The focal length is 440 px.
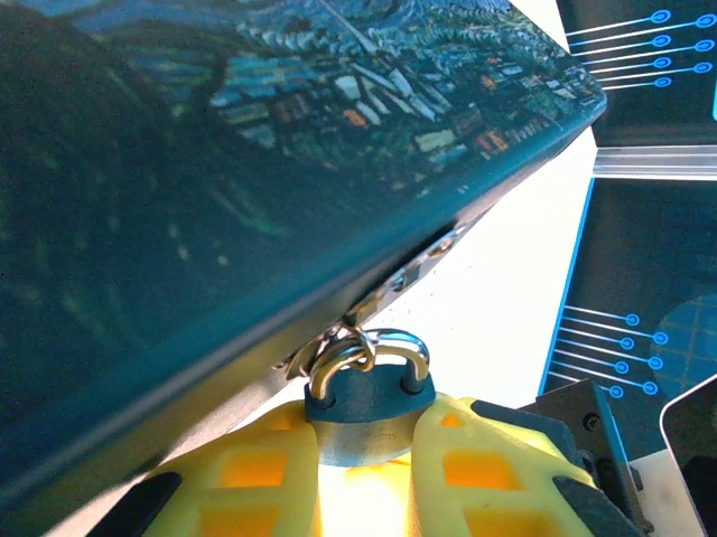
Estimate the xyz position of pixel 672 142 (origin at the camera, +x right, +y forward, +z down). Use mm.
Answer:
(472, 648, -188)

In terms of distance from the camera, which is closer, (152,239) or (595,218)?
(152,239)

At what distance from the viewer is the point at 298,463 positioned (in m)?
0.07

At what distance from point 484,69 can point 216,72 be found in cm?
5.2

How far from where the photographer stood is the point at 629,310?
25.78 inches

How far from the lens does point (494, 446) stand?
2.77 inches

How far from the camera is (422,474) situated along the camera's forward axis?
0.205 ft

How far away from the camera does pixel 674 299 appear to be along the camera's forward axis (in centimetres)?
62.6

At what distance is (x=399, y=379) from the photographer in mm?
83

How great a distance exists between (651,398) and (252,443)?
2.305 feet

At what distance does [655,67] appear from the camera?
52.8cm

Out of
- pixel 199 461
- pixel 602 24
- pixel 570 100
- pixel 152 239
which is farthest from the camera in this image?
pixel 602 24

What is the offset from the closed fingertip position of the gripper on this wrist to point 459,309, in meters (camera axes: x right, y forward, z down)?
(0.088, 0.291, 0.002)

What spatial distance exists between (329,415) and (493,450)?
28mm

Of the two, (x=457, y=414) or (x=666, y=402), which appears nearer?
(x=457, y=414)

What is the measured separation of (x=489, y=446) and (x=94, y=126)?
0.07 metres

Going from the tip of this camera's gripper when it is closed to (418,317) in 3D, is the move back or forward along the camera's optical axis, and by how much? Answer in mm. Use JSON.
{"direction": "forward", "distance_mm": 237}

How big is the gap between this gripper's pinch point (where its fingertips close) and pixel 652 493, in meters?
0.12

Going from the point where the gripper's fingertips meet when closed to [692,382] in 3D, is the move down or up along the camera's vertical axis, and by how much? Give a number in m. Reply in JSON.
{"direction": "down", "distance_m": 0.121}

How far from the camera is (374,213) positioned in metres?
0.06

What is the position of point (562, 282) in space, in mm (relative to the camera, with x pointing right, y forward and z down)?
(302, 642, 22)

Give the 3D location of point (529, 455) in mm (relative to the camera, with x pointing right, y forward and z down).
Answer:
(27, 68, 29)

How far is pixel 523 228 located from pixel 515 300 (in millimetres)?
81

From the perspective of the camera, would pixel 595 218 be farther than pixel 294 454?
Yes

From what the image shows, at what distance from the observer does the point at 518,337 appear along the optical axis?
520mm

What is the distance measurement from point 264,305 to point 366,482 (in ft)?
0.28

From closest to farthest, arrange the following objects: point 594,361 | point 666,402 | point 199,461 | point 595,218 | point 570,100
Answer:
1. point 199,461
2. point 570,100
3. point 666,402
4. point 594,361
5. point 595,218
